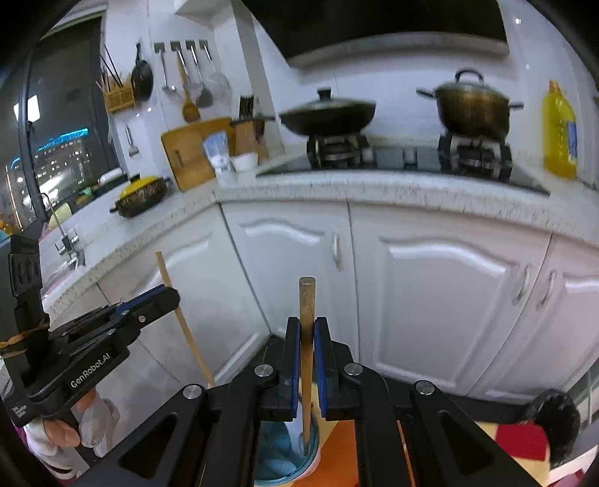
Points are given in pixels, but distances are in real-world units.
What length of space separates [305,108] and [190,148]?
0.545 m

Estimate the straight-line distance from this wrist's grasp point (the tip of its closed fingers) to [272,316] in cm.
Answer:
86.4

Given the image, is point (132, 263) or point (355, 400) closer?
point (355, 400)

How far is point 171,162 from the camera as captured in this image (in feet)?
2.462

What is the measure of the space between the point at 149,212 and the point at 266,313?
2.108 ft

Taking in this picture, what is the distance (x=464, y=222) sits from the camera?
33.8 centimetres

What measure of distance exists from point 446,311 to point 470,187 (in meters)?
0.301

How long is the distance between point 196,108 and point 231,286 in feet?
2.663

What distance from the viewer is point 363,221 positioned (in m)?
0.470

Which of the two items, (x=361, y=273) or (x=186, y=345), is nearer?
(x=361, y=273)

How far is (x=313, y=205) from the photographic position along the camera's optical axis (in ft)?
1.685

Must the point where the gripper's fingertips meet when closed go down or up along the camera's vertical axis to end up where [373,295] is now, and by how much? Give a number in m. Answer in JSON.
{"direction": "down", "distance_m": 0.040}

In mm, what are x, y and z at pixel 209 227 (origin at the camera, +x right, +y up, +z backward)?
(-300, 126, -699)

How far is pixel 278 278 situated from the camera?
30.20 inches

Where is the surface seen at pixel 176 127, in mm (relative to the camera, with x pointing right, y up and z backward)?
(-535, 591, -741)

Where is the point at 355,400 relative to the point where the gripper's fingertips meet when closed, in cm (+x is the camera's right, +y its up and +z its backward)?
(1.8, -1.1, 6.0)

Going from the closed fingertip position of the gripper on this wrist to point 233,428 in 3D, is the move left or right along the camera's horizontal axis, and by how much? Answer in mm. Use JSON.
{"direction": "left", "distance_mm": 21}

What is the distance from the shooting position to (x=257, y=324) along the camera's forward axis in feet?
3.232

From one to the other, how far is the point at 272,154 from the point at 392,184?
2.680 feet

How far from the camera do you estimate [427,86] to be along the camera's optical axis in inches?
22.42

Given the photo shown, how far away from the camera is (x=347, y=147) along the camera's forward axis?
66.9cm

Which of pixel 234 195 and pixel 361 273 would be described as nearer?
pixel 361 273

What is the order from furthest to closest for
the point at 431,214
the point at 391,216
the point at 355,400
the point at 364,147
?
the point at 364,147, the point at 391,216, the point at 431,214, the point at 355,400

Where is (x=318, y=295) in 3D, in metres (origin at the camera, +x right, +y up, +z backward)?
(0.049, -0.091, -0.702)

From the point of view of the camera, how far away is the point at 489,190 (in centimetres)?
27.8

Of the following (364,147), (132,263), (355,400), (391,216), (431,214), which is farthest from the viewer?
(364,147)

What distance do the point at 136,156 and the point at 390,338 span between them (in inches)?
51.82
